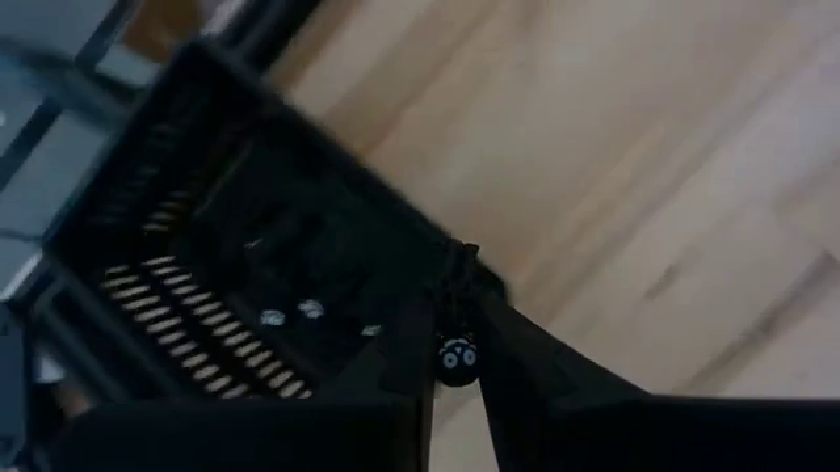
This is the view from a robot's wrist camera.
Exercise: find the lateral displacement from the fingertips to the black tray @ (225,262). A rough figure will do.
Left: 11 centimeters.
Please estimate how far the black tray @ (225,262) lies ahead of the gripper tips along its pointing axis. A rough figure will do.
~9 centimeters.
